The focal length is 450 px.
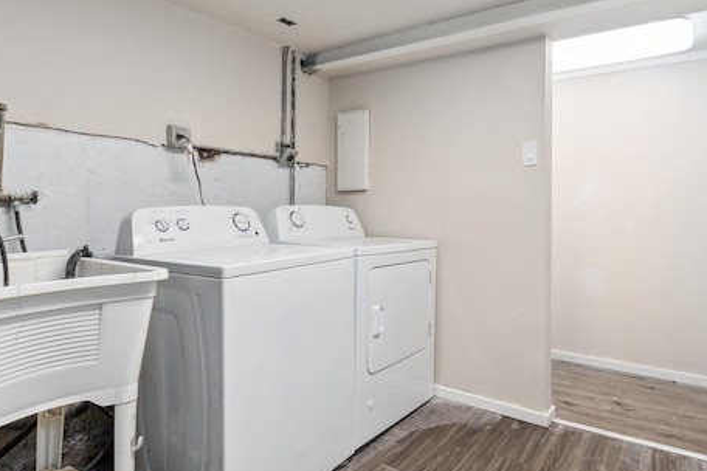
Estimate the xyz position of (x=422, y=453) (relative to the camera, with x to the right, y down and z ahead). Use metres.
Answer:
(0.33, 0.99, 2.06)

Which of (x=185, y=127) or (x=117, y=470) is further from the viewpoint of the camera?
(x=185, y=127)

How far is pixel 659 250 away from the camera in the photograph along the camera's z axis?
2.74m

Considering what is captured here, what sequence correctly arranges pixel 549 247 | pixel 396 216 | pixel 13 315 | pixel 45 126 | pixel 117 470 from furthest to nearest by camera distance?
pixel 396 216
pixel 549 247
pixel 45 126
pixel 117 470
pixel 13 315

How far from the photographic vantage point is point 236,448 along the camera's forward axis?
1.51 metres

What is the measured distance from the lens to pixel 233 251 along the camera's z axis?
1.93 metres

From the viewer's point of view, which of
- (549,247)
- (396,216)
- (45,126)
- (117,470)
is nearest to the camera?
(117,470)

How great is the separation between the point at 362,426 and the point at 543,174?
1.50m

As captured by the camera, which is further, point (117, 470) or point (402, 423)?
point (402, 423)

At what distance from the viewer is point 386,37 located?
246cm

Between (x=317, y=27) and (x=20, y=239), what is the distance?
1642 mm

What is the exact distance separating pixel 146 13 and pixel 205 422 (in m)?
1.77

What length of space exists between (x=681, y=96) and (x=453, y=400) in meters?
2.38

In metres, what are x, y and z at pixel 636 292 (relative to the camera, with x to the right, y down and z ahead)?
(1.92, 0.38, 2.84)

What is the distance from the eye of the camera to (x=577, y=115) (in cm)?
303

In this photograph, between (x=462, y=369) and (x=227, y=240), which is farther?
(x=462, y=369)

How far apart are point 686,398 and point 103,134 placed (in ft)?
10.9

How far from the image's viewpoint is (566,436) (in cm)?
214

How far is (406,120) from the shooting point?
8.84 feet

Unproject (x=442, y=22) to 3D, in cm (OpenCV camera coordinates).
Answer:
(47, -112, 225)

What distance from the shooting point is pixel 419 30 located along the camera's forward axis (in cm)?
234

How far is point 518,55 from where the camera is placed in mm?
2243

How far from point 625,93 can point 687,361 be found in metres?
1.80
